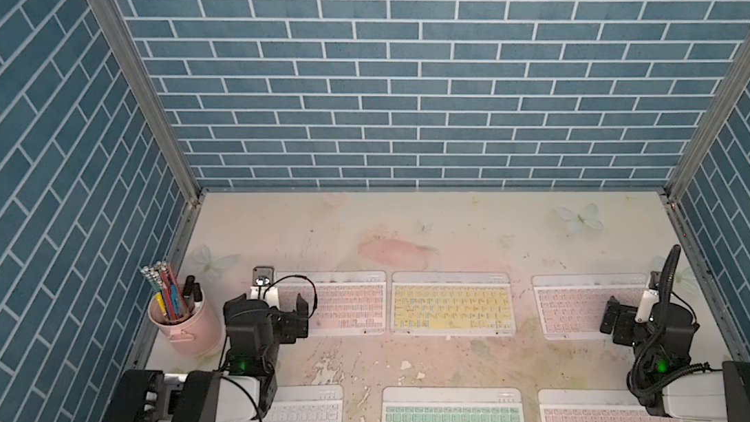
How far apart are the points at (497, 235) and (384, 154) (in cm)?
32.5
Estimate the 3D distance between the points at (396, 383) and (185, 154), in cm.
73.1
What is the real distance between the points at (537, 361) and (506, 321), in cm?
9.7
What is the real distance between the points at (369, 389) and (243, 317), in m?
0.304
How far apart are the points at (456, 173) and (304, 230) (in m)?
0.390
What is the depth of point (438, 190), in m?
1.267
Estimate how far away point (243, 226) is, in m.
1.161
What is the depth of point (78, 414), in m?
0.846
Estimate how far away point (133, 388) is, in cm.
49.6
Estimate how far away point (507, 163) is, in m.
1.218
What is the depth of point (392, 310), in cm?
102.0
